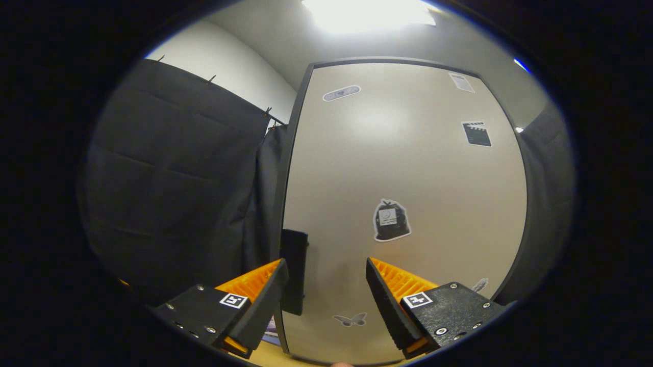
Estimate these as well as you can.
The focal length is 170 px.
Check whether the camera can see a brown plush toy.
no
